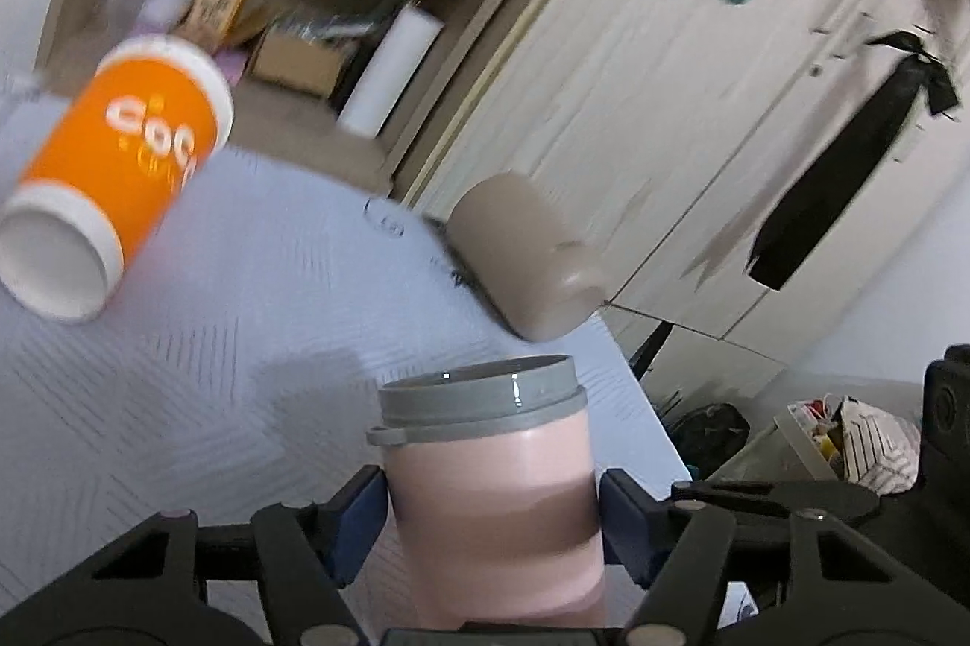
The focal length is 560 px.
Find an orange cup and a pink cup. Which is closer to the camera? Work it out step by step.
Orange cup: pixel (152, 115), depth ≈ 19.4 cm
Pink cup: pixel (487, 459), depth ≈ 12.7 cm
Compare the depths: 12.7 < 19.4
Closer: pink cup
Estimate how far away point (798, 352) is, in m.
1.324
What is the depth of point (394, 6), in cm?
72.3
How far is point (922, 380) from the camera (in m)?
1.072
